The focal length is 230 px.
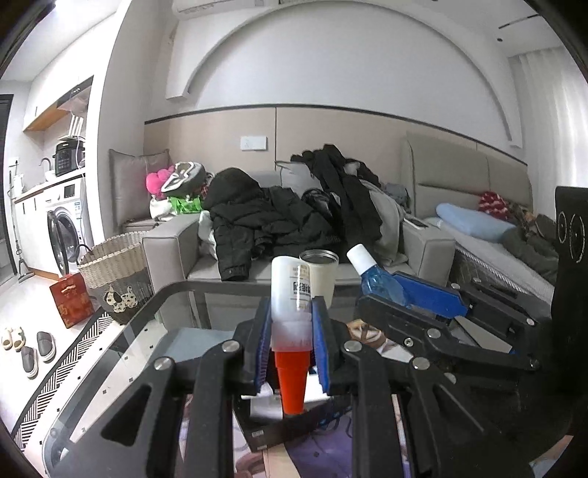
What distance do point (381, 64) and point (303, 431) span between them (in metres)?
1.991

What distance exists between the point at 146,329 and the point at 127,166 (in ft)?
3.807

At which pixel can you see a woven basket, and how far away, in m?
[114, 275], 0.841 m

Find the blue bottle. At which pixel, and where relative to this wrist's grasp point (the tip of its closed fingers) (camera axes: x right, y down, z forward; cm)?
(378, 282), offset (5.4, -1.1, 0.2)

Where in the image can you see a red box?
[72, 301]

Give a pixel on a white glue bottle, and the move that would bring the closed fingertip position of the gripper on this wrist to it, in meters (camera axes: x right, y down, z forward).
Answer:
(290, 294), offset (-0.001, -0.010, -0.019)

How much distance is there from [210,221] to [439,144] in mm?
1604

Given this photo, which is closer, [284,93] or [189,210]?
[189,210]

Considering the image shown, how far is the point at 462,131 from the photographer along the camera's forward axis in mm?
1331

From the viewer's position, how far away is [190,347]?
386mm

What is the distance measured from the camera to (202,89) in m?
1.264

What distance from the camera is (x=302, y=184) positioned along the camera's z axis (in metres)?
1.138

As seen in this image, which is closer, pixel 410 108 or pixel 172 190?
pixel 172 190

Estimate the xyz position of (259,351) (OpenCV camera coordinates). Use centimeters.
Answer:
(-1.3, 4.1, 8.0)

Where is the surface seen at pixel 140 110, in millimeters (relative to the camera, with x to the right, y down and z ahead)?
(-1133, -998, 1176)

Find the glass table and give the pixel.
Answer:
(128,330)

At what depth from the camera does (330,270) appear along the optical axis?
45.7 cm

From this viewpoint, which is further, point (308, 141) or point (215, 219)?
point (308, 141)

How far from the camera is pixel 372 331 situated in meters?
0.427

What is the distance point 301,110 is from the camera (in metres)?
1.322

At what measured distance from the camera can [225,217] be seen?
3.477 ft

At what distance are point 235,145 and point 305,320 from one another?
4.944 ft
